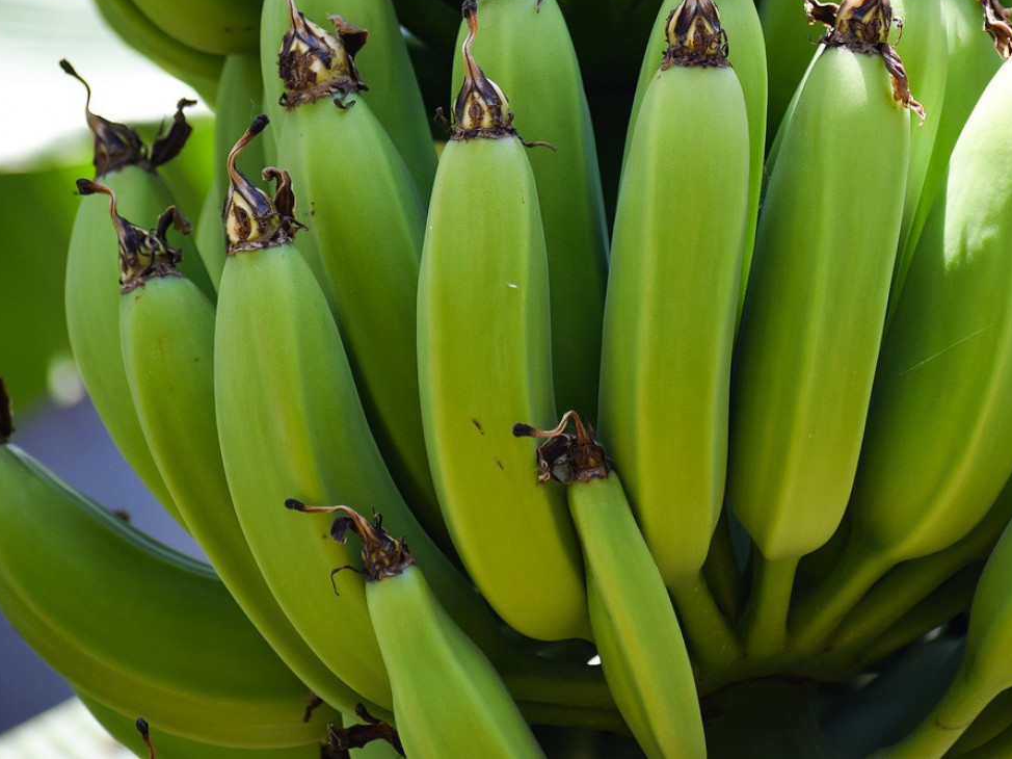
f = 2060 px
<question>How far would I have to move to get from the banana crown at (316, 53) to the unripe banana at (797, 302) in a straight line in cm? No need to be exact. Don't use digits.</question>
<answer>Fourteen centimetres</answer>
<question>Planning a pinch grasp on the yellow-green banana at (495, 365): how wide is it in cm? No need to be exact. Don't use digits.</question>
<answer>Four centimetres</answer>
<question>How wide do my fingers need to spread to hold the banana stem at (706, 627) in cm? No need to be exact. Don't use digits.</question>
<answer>One centimetre</answer>
